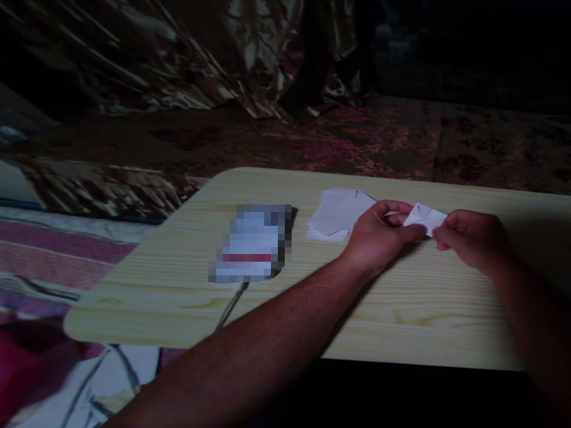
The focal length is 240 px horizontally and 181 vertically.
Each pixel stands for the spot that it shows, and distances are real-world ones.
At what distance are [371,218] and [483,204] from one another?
0.228m

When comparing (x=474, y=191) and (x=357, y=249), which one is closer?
(x=357, y=249)

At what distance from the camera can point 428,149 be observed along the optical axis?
0.812 metres

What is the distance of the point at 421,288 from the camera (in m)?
0.268

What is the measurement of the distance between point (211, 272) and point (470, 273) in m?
0.337

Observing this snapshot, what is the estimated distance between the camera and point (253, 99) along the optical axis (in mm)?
1126

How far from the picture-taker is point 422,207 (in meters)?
0.266

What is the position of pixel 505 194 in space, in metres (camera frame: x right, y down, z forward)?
(0.385, -0.060, 0.341)

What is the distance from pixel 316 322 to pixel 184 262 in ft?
0.697

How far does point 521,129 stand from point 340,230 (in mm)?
1154

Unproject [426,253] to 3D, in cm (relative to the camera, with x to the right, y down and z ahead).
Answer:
(18.7, 7.3, 30.2)

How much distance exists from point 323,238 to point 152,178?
0.770 meters

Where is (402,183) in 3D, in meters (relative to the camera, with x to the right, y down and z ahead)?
(0.206, -0.083, 0.433)

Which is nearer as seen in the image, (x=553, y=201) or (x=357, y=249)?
(x=357, y=249)

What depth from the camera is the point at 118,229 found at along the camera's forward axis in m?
1.037

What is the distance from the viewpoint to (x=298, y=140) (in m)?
1.006

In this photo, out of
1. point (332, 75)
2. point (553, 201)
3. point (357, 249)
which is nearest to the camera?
point (357, 249)

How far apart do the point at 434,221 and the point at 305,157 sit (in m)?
0.702

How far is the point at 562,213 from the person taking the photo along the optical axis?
262 mm

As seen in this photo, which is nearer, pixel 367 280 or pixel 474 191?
pixel 367 280

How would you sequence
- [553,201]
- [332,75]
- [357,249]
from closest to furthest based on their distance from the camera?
1. [357,249]
2. [553,201]
3. [332,75]

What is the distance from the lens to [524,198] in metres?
0.320

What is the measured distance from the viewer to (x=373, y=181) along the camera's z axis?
45.9 cm
